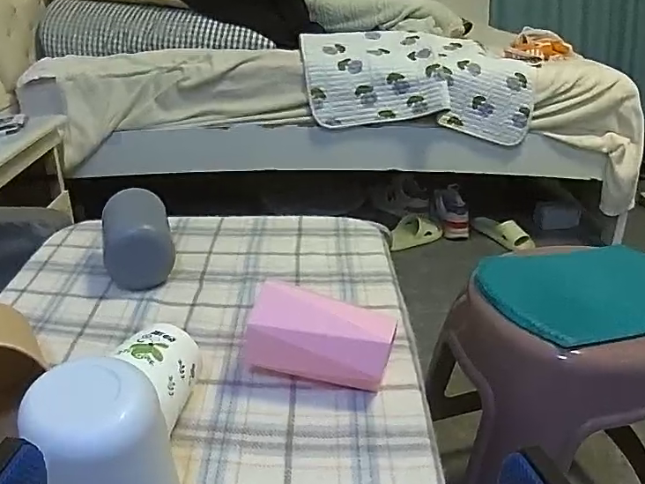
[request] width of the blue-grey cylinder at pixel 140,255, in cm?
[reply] 6 cm
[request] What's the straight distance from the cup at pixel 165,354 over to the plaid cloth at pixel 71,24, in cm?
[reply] 166 cm
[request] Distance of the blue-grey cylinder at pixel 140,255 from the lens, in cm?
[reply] 49 cm
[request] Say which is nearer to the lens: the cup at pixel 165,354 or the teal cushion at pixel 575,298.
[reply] The cup
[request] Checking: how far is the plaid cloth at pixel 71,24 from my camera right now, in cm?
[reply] 158 cm
